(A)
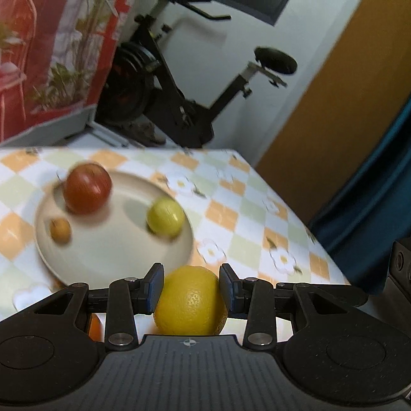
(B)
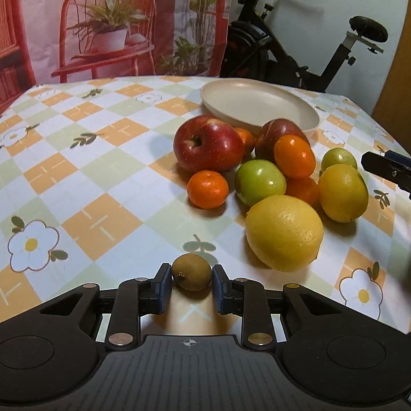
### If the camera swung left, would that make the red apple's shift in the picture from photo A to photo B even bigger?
yes

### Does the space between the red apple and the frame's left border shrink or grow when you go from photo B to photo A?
shrink

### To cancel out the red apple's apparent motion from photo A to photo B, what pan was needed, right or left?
right

